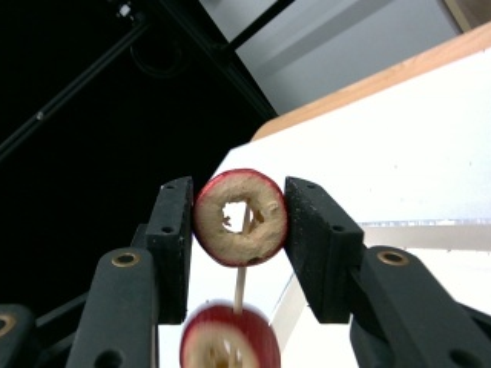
How far does the camera sit from the cored fruit slice located at (240, 249)? (in cm) Format: JSON

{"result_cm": 9}

Does the width of the cored fruit slice located at (240, 249) exceed 4 centimeters? Format: JSON

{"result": false}

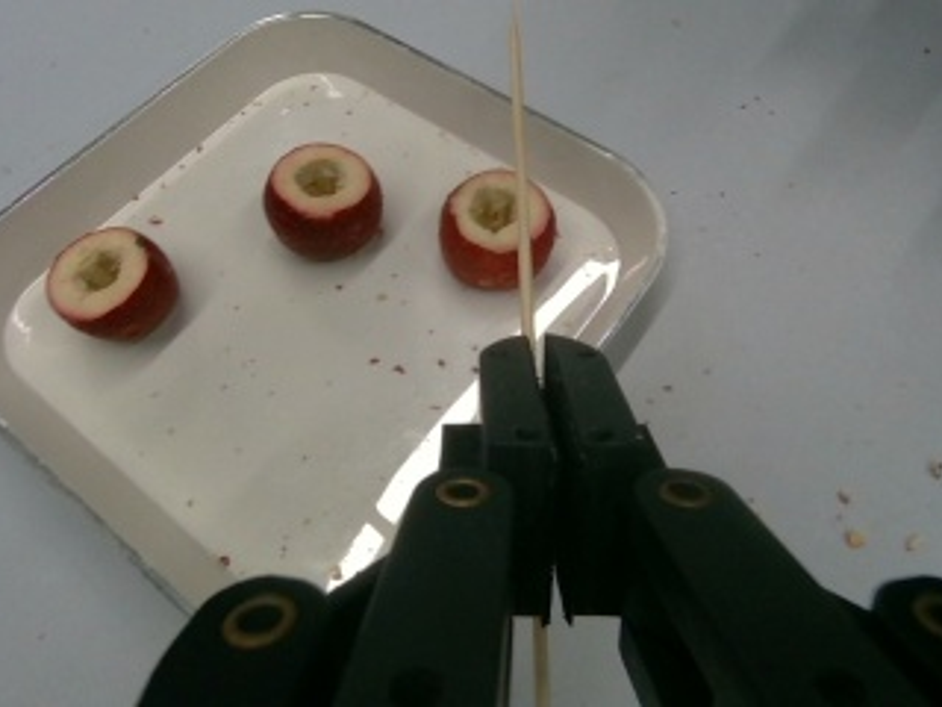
How far does the camera sit from the white tray? (in cm) Format: JSON

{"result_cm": 16}

Does the width of the fruit located at (113, 287) exceed 2 centimeters? Format: JSON

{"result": true}

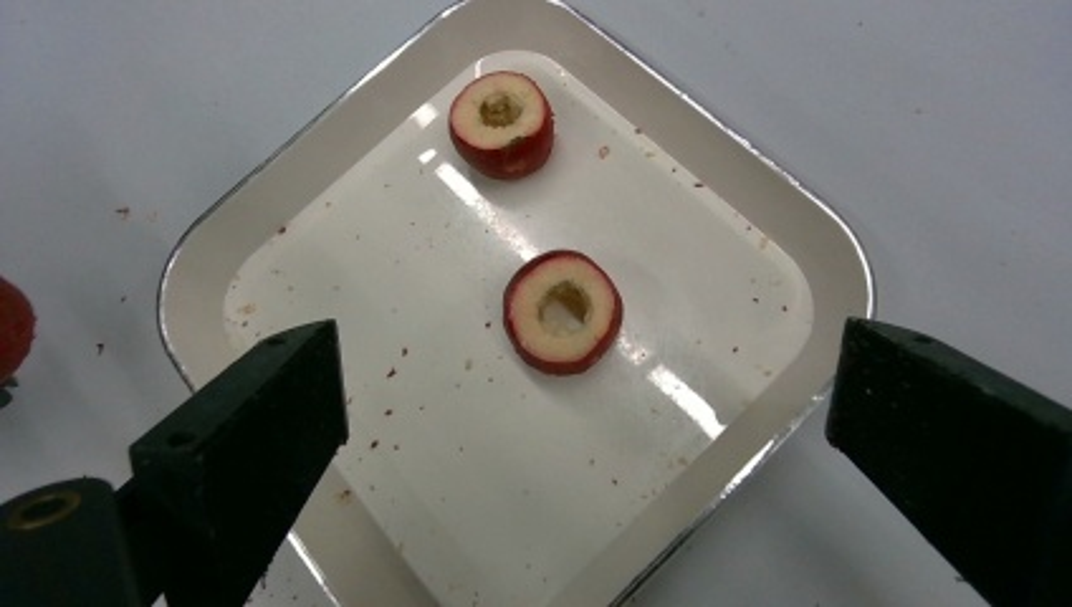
How far does the camera sit from the tray? (in cm) Format: JSON

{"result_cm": 14}

